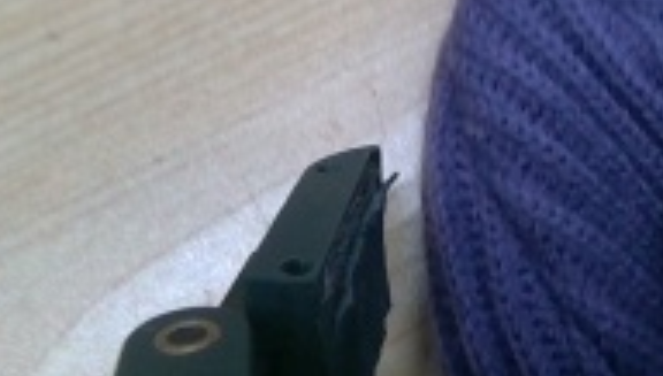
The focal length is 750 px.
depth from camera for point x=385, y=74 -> Approx. 12.6 centimeters
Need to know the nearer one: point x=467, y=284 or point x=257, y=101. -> Point x=467, y=284
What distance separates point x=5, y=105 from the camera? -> Approx. 13.5 centimeters
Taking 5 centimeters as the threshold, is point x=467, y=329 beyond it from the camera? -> Yes
